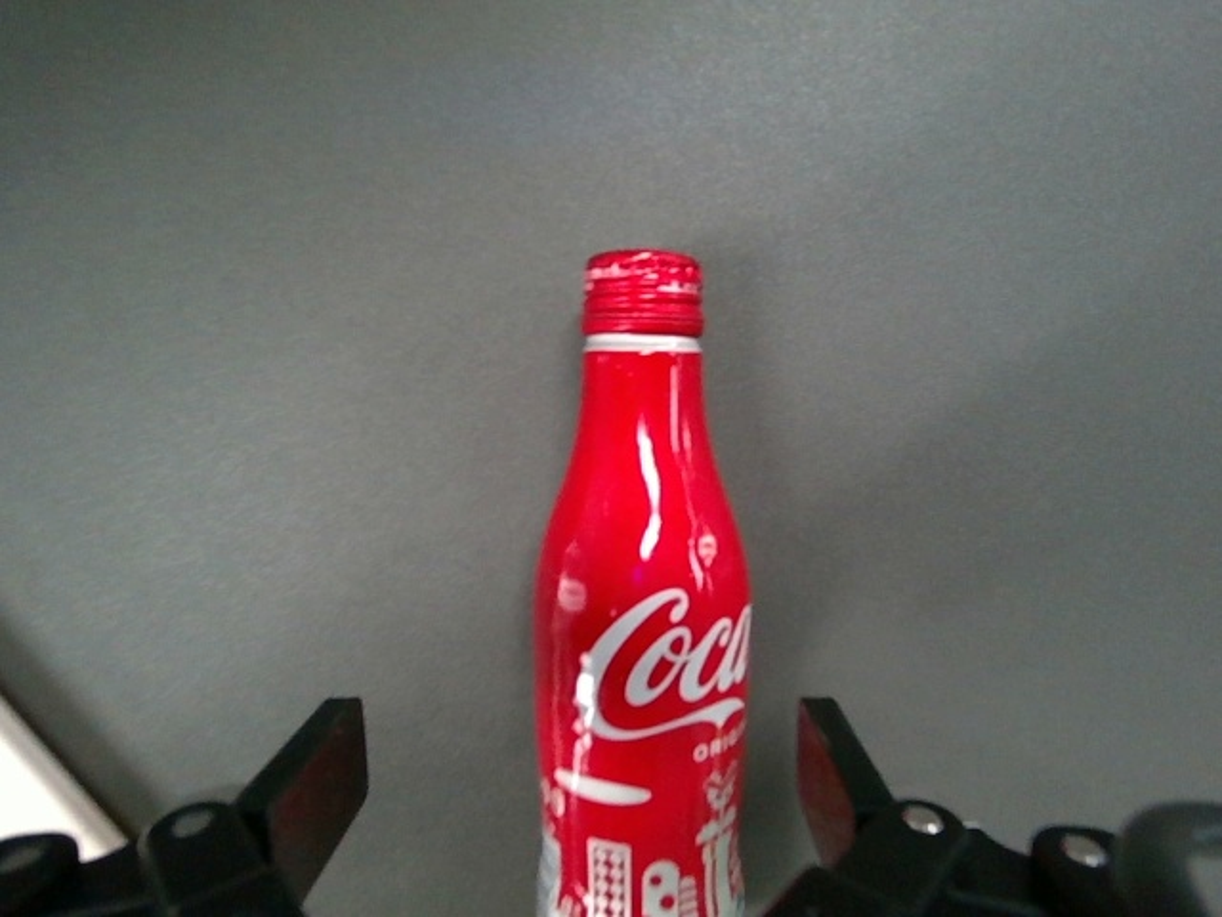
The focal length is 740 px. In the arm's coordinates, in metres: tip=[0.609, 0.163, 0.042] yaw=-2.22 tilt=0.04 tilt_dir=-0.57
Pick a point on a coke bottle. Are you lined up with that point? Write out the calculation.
Coke bottle: at (646, 631)
Spot straight below the gripper: (573, 712)
Gap right in the image ≈ 0.016 m
Gap up in the image ≈ 0.018 m
Image right, in the arm's axes = (cos(yaw), sin(yaw)) = (cos(-2.22), sin(-2.22)) = (-0.605, -0.797)
Image up, in the arm's axes = (-sin(yaw), cos(yaw)) = (0.797, -0.605)
Move = gap right * image right + gap up * image up = 0.016 * (-0.605, -0.797) + 0.018 * (0.797, -0.605) = (0.005, -0.024) m
Goal = tip + move = (0.609, 0.163) + (0.005, -0.024) = (0.614, 0.139) m
Length of the move = sqrt(0.005^2 + (-0.024)^2) = 0.025 m
Lined up (within 0.02 m)? 0.025 >= 0.02, so no
